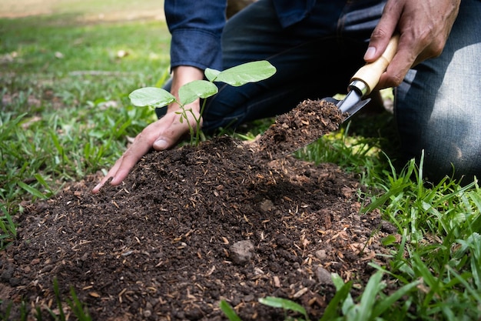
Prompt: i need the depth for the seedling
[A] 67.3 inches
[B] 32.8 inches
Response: [B]

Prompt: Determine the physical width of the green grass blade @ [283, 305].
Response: 0.5 inches

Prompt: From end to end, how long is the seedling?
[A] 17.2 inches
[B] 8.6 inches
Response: [B]

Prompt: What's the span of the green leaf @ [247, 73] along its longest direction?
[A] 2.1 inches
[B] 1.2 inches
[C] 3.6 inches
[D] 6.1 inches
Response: [C]

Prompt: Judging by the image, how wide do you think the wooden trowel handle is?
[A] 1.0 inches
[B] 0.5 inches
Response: [A]

